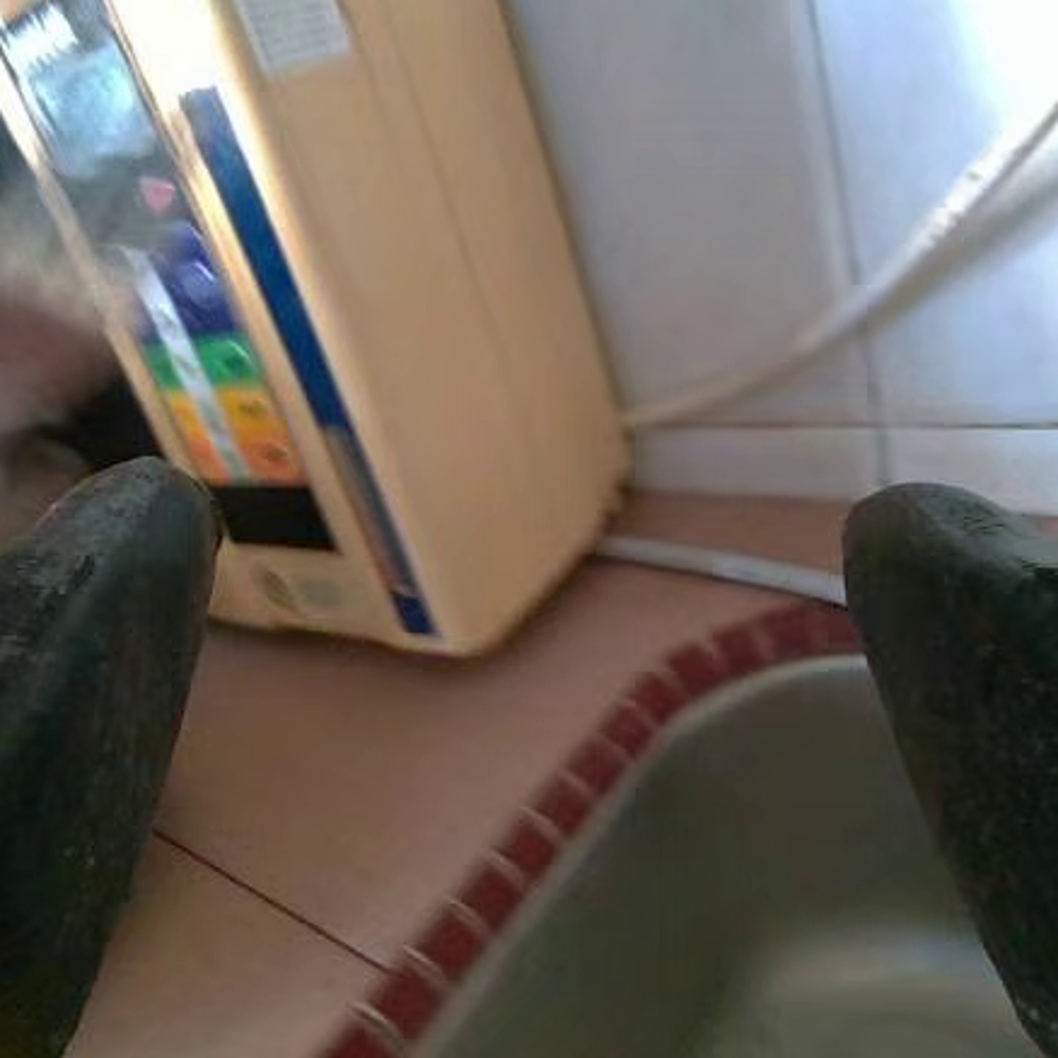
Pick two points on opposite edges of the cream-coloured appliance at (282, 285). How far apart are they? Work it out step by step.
Physical size: about 19.2 cm
Endpoints: (122, 354), (546, 172)
Size in the image = sqrt((546 - 122)^2 + (354 - 172)^2) = 461 px
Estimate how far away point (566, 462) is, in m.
0.404
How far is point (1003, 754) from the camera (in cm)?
7.2
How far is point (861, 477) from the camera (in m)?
0.408
